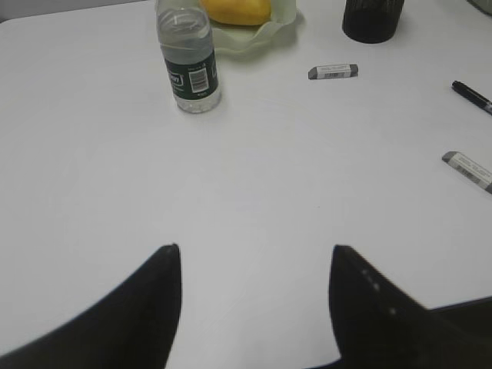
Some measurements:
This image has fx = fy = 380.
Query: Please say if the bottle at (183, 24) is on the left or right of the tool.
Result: left
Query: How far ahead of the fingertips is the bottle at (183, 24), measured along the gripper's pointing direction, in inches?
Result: 13.0
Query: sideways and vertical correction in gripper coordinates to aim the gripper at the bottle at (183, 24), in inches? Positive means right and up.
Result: [-2.8, 3.0]
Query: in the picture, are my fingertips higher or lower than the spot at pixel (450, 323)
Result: higher
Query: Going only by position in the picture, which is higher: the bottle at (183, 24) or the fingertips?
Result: the bottle at (183, 24)
